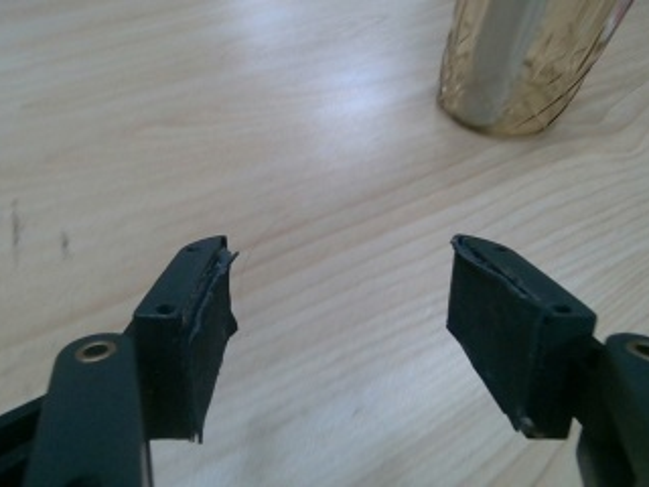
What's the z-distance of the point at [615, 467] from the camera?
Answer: 6.4 centimetres.
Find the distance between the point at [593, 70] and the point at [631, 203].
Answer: 11.9 centimetres.
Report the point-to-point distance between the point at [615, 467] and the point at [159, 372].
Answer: 6.9 centimetres.
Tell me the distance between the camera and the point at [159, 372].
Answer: 7.1 centimetres.
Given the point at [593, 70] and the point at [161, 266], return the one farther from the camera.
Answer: The point at [593, 70].
